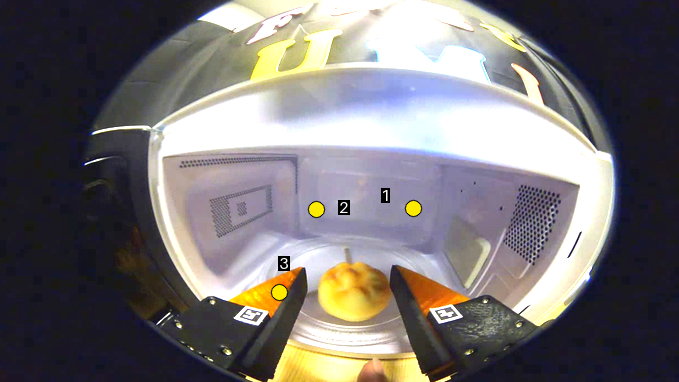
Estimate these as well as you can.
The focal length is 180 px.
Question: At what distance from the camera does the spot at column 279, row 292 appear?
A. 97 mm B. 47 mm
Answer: A.

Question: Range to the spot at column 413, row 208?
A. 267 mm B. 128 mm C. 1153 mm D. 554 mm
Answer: A.

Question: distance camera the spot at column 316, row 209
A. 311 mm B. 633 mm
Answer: A.

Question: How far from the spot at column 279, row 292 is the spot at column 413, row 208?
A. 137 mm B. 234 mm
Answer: B.

